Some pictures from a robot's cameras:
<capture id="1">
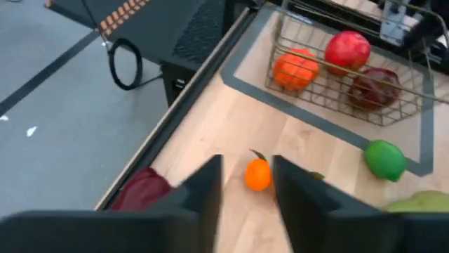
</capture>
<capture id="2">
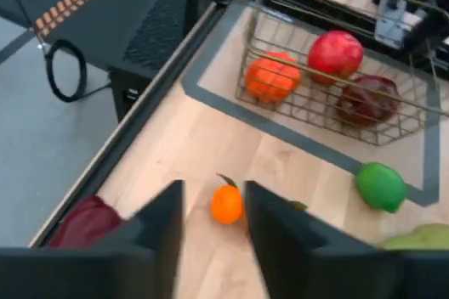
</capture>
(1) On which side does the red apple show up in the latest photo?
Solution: Right.
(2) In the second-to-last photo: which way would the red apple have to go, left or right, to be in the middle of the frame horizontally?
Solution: Left.
